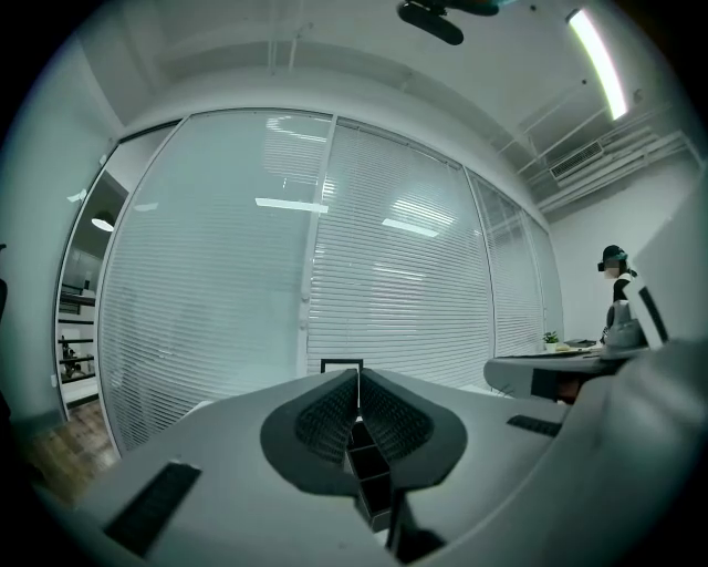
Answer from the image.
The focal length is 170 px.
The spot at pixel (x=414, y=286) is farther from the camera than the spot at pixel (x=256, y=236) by 15 cm.
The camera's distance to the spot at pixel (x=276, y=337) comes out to 55 cm.
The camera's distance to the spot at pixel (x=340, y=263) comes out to 66 cm.
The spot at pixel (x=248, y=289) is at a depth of 55 cm.
